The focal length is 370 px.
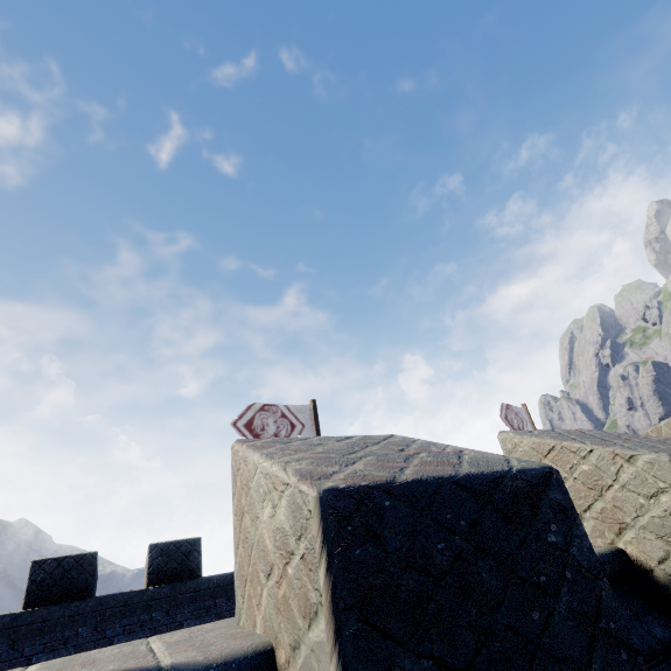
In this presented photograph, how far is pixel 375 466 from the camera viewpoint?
170 cm

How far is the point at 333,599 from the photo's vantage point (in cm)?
113

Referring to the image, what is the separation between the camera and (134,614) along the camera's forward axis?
27.7 feet

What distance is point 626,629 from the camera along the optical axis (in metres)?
1.55

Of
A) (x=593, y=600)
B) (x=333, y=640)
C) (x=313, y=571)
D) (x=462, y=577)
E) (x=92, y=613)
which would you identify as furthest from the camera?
(x=92, y=613)

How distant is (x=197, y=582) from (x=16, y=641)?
366 cm

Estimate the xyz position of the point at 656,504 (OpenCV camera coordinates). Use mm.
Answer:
(2068, 1124, 2467)

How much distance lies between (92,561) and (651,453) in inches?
444

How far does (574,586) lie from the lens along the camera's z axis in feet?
5.08

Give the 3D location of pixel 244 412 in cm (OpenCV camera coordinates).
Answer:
(-289, 256, 1156)

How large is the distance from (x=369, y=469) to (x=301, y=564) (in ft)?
1.56

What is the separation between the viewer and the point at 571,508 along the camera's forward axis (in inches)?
69.9

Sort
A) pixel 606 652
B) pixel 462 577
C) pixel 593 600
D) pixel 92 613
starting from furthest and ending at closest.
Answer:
pixel 92 613
pixel 593 600
pixel 606 652
pixel 462 577

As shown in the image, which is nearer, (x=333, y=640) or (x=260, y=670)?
(x=333, y=640)

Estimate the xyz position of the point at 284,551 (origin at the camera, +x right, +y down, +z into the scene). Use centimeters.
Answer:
(-21, 87, 144)

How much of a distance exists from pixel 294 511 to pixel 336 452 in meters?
0.68

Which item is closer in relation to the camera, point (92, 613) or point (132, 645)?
point (132, 645)

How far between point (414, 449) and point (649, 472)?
1633 millimetres

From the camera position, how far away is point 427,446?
2.40 meters

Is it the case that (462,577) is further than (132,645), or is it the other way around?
(132,645)

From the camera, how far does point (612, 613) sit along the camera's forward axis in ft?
5.13

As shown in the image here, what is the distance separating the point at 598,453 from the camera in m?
2.80

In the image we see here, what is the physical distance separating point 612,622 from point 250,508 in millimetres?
1634
